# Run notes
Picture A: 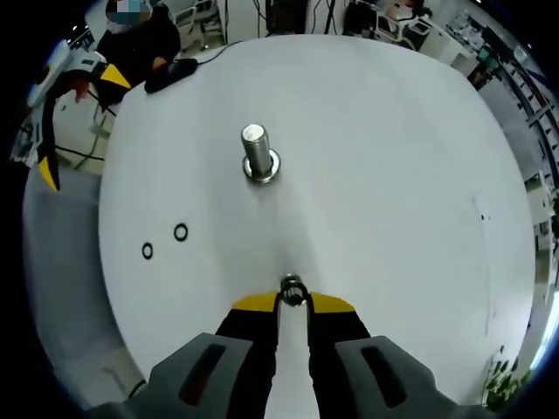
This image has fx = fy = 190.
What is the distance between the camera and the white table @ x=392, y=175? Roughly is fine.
~18 centimeters.
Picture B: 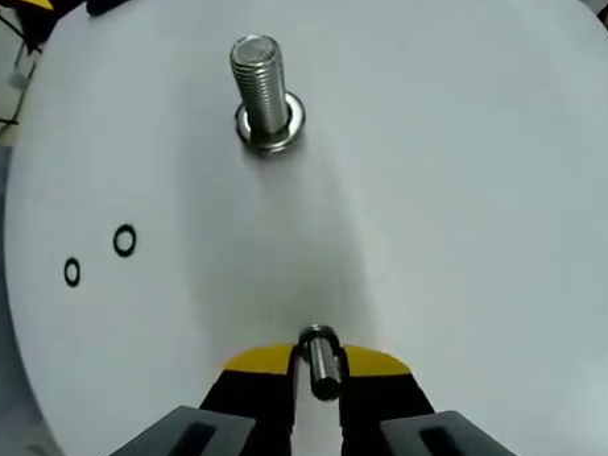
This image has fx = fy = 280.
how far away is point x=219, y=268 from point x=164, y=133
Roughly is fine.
~9 centimeters.
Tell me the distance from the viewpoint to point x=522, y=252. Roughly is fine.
~14 centimeters.
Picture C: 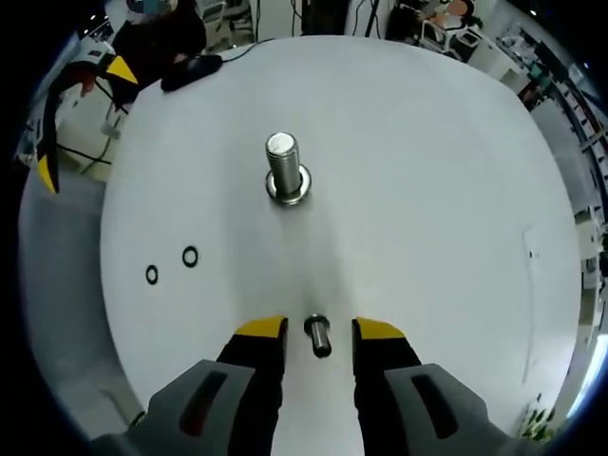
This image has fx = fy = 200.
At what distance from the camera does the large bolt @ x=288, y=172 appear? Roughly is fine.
~12 centimeters.
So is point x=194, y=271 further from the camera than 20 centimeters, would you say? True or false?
False.
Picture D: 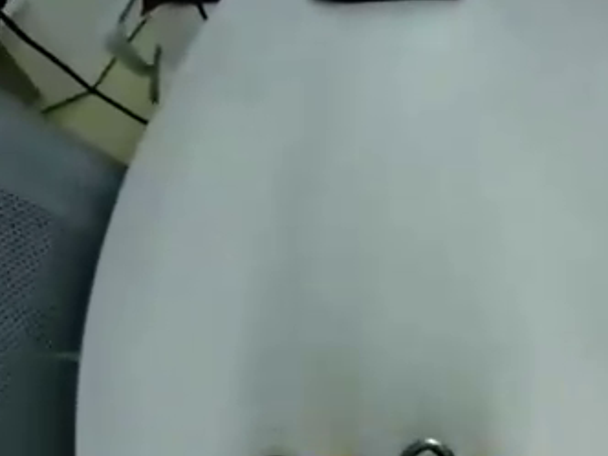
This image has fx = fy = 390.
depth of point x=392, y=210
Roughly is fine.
~15 centimeters.
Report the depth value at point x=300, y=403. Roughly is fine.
~13 centimeters.
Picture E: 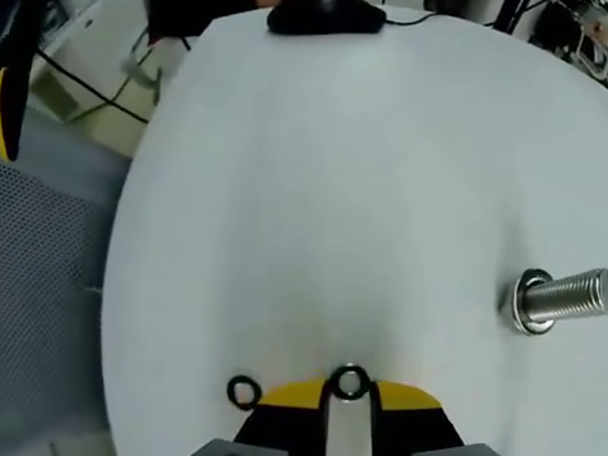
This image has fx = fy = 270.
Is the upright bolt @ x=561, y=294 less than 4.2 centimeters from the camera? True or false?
False.
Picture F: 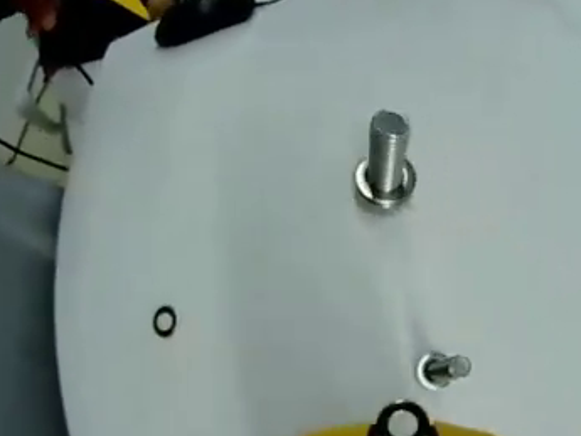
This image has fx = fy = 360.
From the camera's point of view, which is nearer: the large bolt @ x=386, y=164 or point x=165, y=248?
The large bolt @ x=386, y=164.
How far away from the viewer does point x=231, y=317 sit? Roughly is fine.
~20 centimeters.
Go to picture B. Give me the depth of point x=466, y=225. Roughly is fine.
~14 centimeters.
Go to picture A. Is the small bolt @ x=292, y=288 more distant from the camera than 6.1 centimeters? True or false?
True.
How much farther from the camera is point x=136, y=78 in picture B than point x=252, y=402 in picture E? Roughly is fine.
5 centimeters.
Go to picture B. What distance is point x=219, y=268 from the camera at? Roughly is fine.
~14 centimeters.
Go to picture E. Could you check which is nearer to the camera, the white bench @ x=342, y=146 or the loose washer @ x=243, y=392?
The loose washer.
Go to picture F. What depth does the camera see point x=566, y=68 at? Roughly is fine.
~25 centimeters.
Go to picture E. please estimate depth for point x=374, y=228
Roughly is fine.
~13 centimeters.
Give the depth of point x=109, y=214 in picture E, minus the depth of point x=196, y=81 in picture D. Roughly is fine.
-6 centimeters.
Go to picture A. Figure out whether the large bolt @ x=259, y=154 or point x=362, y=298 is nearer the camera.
The large bolt @ x=259, y=154.
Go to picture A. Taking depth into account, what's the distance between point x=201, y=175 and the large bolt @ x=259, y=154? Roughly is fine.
~9 centimeters.
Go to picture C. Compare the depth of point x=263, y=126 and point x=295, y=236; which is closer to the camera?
Point x=295, y=236.
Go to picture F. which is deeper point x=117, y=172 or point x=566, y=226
Point x=117, y=172.
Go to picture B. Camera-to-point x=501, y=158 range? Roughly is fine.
~15 centimeters.
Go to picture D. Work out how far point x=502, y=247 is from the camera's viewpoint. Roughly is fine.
~13 centimeters.
